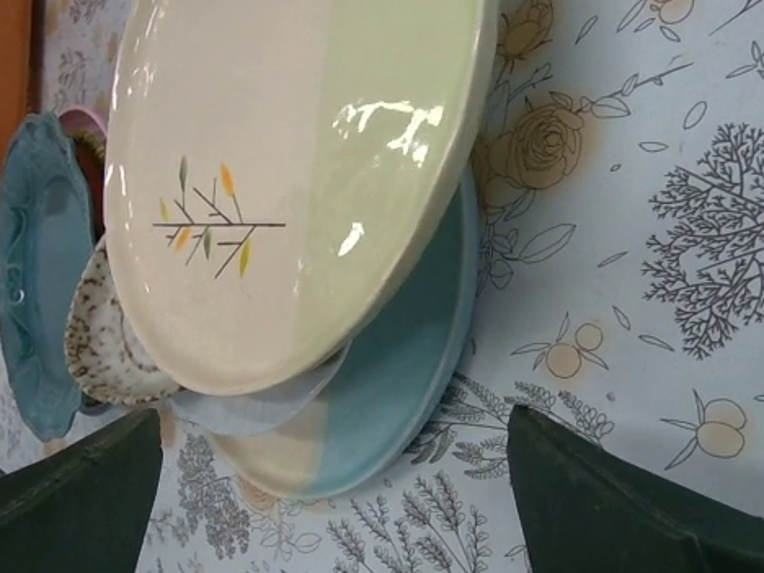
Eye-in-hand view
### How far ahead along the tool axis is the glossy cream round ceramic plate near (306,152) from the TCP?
9.1 centimetres or so.

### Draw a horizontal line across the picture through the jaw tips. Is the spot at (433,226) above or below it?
The spot at (433,226) appears above the jaw tips in the picture.

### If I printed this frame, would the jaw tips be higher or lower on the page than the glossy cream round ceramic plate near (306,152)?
In the frame, the jaw tips appear lower than the glossy cream round ceramic plate near (306,152).

